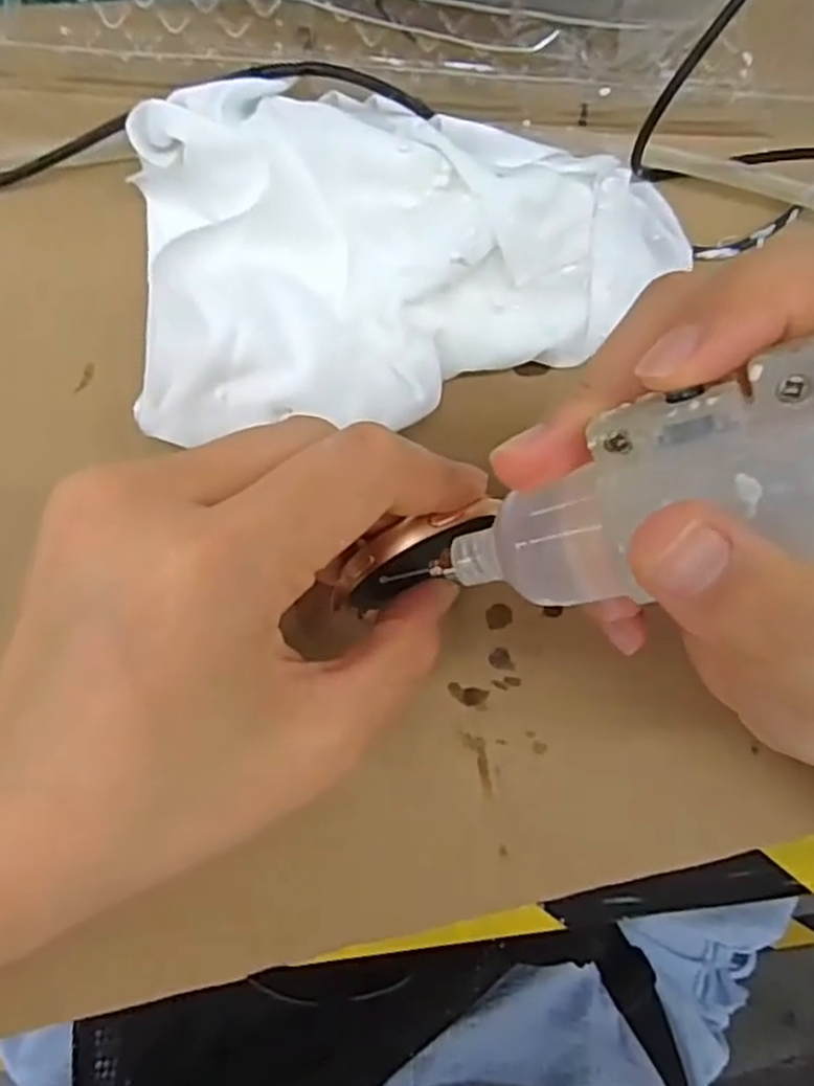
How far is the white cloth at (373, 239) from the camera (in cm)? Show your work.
Endpoints: (148, 263), (690, 249)
Actual size ~ 13.9 cm
Size in the image = sqrt((690 - 148)**2 + (263 - 249)**2) = 542 px
Focal length ~ 780 px
Depth = focal length * actual size / size in the image = 780 * 13.9 / 542 = 20.0 cm
